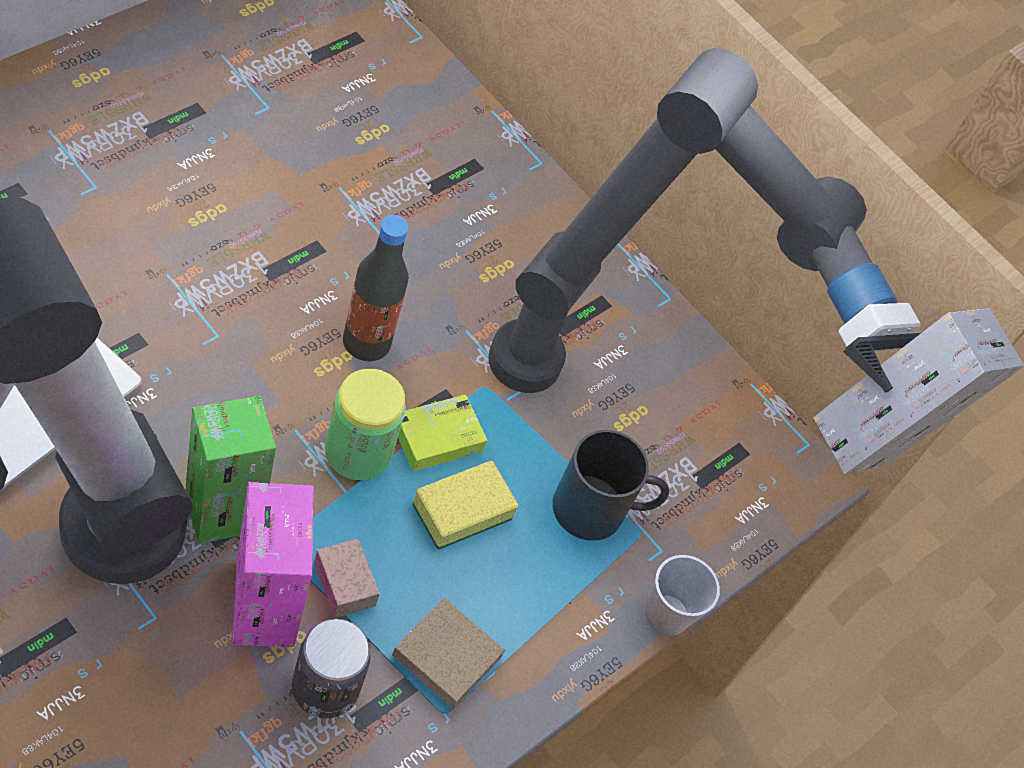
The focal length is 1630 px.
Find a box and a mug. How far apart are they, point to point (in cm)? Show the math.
Box: at (346, 578), depth ≈ 177.4 cm
Mug: at (608, 474), depth ≈ 192.9 cm
Offset across the image ≈ 31.3 cm
Depth offset = 192.9 − 177.4 = 15.5 cm
Distance = √(offset across the image² + depth offset²) = √(31.3² + 15.5²) = 34.9 cm
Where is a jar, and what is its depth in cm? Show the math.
Pixel: (331, 668)
Edges: (298, 657), (364, 679)
Size in the image = √((364 − 298)² + (679 − 657)²) = 70 px
True size ≈ 7.1 cm
Distance = focal length × true size ÷ size in the image = 1630 × 7.1 ÷ 70 = 165.3 cm
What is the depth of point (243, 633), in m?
1.718
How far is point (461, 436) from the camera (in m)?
1.909
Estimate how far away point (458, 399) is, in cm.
193.5
